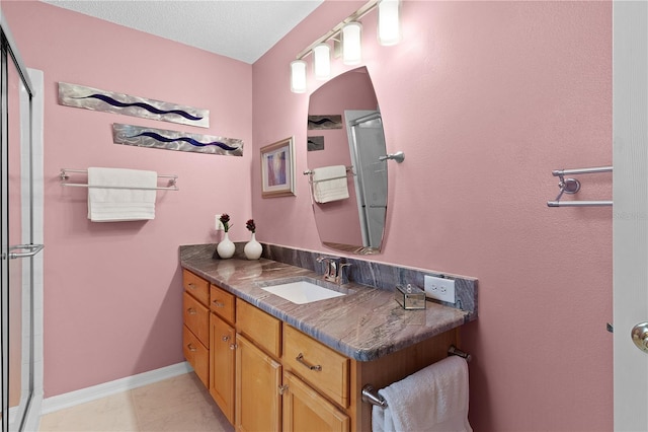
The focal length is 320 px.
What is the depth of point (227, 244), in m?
2.426
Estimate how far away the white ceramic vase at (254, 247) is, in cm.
241.2
